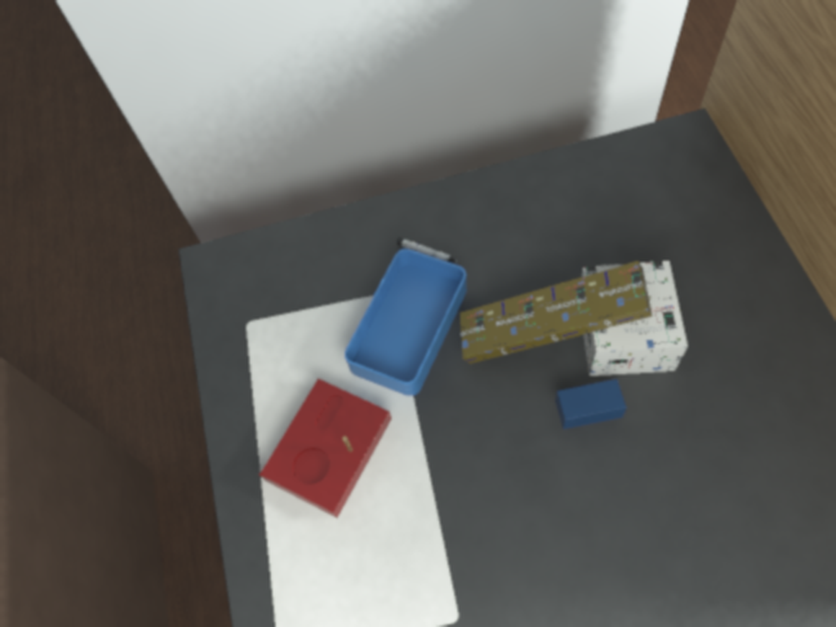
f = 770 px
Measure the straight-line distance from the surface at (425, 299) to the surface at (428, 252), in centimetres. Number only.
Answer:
7.3
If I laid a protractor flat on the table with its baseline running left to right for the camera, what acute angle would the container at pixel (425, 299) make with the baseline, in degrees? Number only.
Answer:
66
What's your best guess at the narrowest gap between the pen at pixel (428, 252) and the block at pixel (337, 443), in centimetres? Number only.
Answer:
23.4
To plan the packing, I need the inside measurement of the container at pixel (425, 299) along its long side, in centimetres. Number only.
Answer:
17.8
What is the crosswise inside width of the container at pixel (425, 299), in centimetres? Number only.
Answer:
9.6
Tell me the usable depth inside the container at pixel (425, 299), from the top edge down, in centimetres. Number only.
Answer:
3.7
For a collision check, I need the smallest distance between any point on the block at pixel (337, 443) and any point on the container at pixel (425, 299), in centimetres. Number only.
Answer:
3.1
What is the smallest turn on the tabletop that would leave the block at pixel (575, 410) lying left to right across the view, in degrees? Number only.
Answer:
10
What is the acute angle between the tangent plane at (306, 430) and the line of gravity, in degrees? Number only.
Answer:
90
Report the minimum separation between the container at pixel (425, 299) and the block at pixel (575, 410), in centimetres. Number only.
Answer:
16.4
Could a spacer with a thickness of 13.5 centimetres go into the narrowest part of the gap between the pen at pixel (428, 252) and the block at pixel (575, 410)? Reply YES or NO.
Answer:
YES
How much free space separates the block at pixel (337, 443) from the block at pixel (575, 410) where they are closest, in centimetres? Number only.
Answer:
20.7
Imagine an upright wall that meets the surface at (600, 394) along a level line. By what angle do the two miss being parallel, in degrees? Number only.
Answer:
90
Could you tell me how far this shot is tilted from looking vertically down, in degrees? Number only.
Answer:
28
